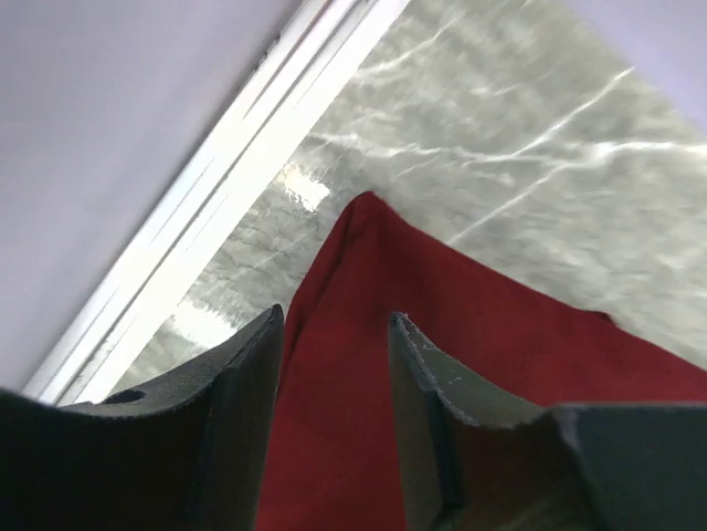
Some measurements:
What's the straight distance from point 644,384 over to the metal rail at 221,188, in cm?
26.8
What depth does the camera see the metal rail at 221,188 at, in cm?
23.9
i need the depth for point 245,56
Answer in cm.
23.0
Is point 609,222 more distant from the camera than 57 centimetres? Return a boolean.
false
Can you tell how far point 380,226 is from the camera, in cm?
23.6
Is point 595,294 more distant from the camera than 19 centimetres? Return a boolean.
true
Could you check if point 649,81 is closer to the camera than 50 centimetres? Return a boolean.
true
